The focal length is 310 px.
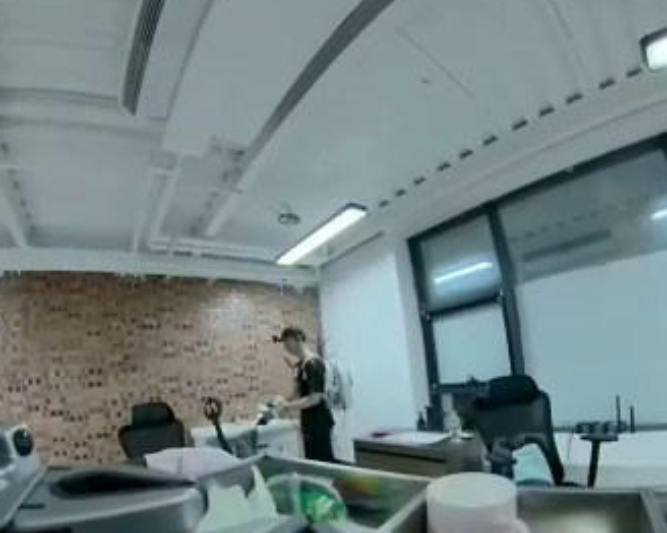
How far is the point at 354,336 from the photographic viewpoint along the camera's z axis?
11.601ft

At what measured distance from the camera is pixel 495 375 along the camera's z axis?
260.1 centimetres

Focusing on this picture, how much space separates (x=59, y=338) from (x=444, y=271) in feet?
13.269

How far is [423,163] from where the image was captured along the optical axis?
284.7cm

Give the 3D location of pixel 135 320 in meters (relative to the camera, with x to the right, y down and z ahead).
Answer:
(-2.126, 0.477, 2.927)

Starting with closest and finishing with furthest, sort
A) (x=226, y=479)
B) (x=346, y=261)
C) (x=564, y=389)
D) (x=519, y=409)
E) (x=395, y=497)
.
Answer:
(x=395, y=497) → (x=226, y=479) → (x=519, y=409) → (x=564, y=389) → (x=346, y=261)

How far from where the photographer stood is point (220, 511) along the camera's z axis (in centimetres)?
28.6

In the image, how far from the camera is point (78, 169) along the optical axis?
2.087 m

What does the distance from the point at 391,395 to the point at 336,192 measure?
2.127 metres

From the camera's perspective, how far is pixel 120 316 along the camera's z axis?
112.45 inches

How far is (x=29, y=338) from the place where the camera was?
2.218 m

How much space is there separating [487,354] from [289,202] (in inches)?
95.49

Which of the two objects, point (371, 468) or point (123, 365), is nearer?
point (371, 468)

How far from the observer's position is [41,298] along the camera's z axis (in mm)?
2430

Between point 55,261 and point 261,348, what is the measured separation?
253.0 centimetres

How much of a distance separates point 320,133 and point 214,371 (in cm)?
265.7

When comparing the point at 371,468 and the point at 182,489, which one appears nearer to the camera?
the point at 182,489

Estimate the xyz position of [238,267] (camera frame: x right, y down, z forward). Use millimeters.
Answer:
(-1139, -16, 3705)

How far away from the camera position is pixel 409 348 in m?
2.995

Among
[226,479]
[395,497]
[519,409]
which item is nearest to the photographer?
[395,497]

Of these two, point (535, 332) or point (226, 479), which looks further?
point (535, 332)

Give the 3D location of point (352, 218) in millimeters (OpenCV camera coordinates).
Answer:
(160, -399, 2647)

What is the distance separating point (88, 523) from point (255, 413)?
12.156 feet
